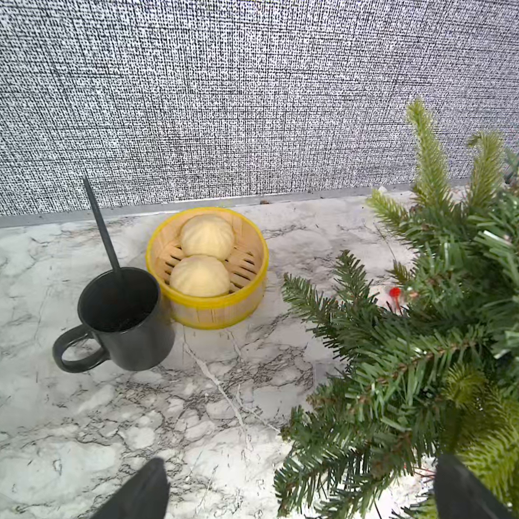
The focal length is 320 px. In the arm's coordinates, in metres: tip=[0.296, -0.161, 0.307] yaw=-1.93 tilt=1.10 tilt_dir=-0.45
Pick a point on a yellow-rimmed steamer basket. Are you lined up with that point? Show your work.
Yellow-rimmed steamer basket: at (220, 312)
Going straight down, the gripper lands at: (245, 516)
Offset right in the image ≈ -0.053 m
Offset up in the image ≈ 0.203 m
Image right, in the arm's axes = (cos(yaw), sin(yaw)) = (cos(-1.93), sin(-1.93)) = (-0.352, -0.936)
Image up, in the arm's axes = (-sin(yaw), cos(yaw)) = (0.936, -0.352)
Move = offset right · image right + offset up · image up = -0.053 · (-0.352, -0.936) + 0.203 · (0.936, -0.352) = (0.209, -0.022) m
Goal = tip + move = (0.296, -0.161) + (0.209, -0.022) = (0.505, -0.183) m
Length of the move = √(0.209² + (-0.022)²) = 0.210 m
Lined up (within 0.02 m)? 0.210 ≥ 0.02, so no
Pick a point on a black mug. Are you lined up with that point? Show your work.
Black mug: at (124, 314)
Going straight down, the gripper lands at: (245, 516)
Offset right in the image ≈ -0.166 m
Offset up in the image ≈ 0.192 m
Image right, in the arm's axes = (cos(yaw), sin(yaw)) = (cos(-1.93), sin(-1.93)) = (-0.352, -0.936)
Image up, in the arm's axes = (-sin(yaw), cos(yaw)) = (0.936, -0.352)
Move = offset right · image right + offset up · image up = -0.166 · (-0.352, -0.936) + 0.192 · (0.936, -0.352) = (0.238, 0.088) m
Goal = tip + move = (0.296, -0.161) + (0.238, 0.088) = (0.534, -0.073) m
Length of the move = √(0.238² + 0.088²) = 0.254 m
Lined up (within 0.02 m)? 0.254 ≥ 0.02, so no
